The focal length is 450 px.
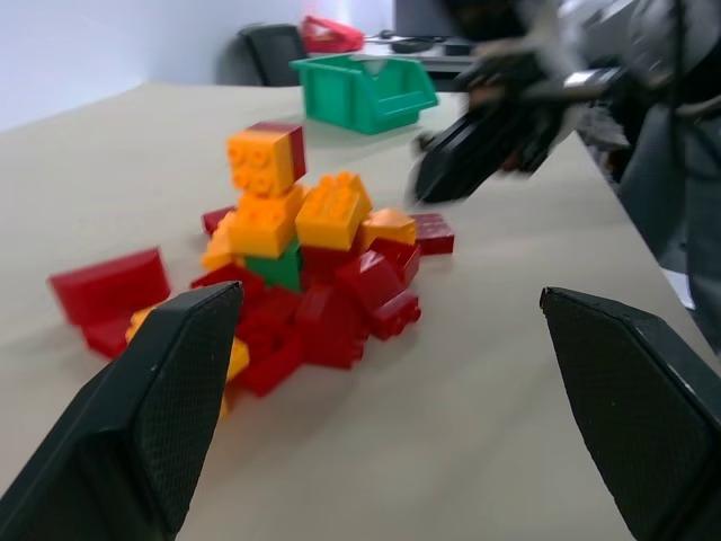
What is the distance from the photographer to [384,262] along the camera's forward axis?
0.242 metres

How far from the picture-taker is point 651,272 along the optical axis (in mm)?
310

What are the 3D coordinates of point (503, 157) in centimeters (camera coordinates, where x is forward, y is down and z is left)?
(25.2, -6.5, -8.1)

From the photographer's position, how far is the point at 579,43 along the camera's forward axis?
0.809 ft

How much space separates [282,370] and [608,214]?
31.8cm

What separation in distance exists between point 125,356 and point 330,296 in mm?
159

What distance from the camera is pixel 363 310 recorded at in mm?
233

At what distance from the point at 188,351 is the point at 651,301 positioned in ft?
0.990

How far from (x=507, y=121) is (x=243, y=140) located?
5.68 inches

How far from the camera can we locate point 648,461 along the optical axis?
6.6 centimetres

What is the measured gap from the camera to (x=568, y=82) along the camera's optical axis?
0.231 meters

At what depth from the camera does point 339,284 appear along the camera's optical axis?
0.234 m

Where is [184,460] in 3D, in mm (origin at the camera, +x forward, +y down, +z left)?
(71, 30, 28)

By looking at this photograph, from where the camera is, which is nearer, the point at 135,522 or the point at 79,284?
the point at 135,522

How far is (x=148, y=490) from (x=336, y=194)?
0.215m

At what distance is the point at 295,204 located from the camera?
25.4 cm

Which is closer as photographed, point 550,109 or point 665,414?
point 665,414

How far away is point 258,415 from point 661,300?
25.8 centimetres

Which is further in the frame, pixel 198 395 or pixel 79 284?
pixel 79 284

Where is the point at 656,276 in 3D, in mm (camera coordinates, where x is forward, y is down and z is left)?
(307, 3, -207)

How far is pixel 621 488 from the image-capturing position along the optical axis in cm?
7.2
